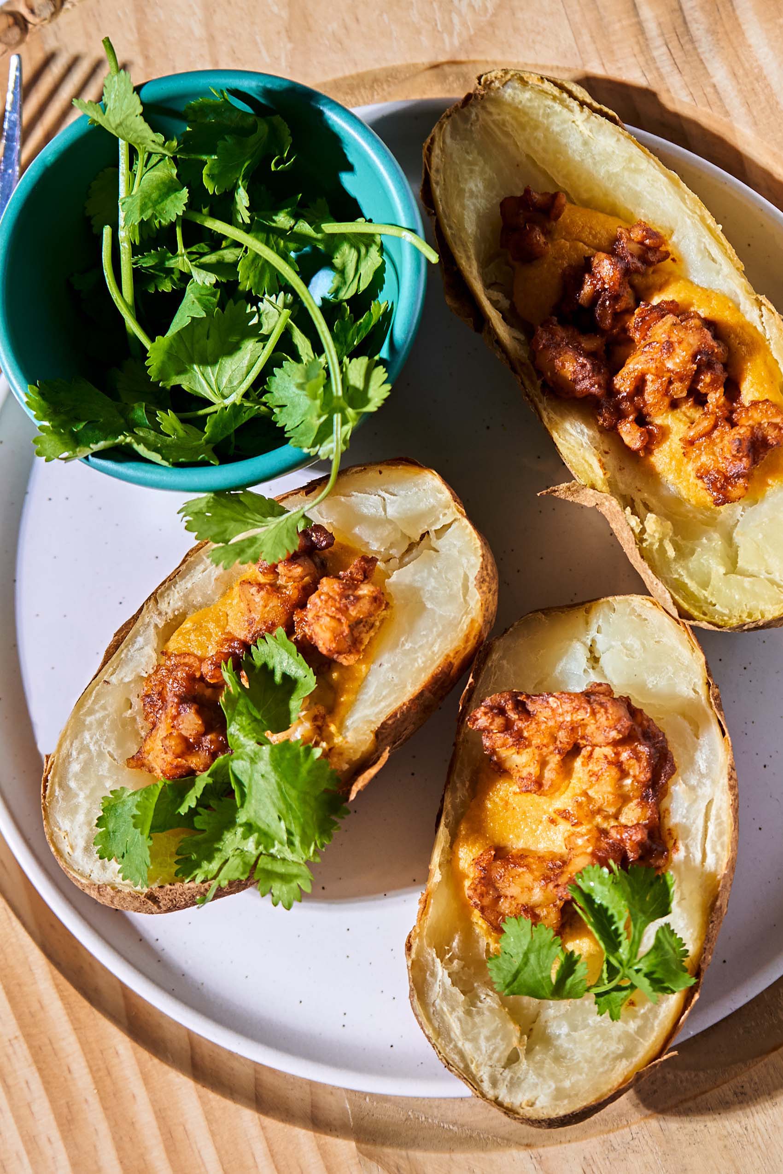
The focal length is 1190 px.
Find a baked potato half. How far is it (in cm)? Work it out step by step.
Pixel: (529, 821)
Endpoints: (511, 1112), (633, 595)
Span in pixels = √((633 - 511)² + (1112 - 595)²) = 531 px
True span ≈ 12.1 cm
Depth = focal length · true span / span in pixels = 1190 · 12.1 / 531 = 27.1 cm
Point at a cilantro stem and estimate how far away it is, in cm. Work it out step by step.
Pixel: (120, 212)
Endpoints: (106, 37), (131, 351)
Span in pixels = √((131 - 106)² + (351 - 37)²) = 315 px
True span ≈ 7.1 cm
Depth = focal length · true span / span in pixels = 1190 · 7.1 / 315 = 26.8 cm
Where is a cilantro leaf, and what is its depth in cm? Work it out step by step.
Pixel: (238, 793)
Endpoints: (144, 884), (313, 675)
Span in pixels = √((313 - 144)² + (884 - 675)²) = 269 px
True span ≈ 5.9 cm
Depth = focal length · true span / span in pixels = 1190 · 5.9 / 269 = 26.1 cm
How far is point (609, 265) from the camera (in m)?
0.274
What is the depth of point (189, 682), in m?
0.271
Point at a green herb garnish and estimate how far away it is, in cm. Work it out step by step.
Pixel: (219, 299)
Endpoints: (194, 102), (271, 560)
Span in pixels = √((271 - 194)² + (560 - 102)²) = 464 px
True span ≈ 10.5 cm
Depth = focal length · true span / span in pixels = 1190 · 10.5 / 464 = 26.9 cm
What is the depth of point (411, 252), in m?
0.267
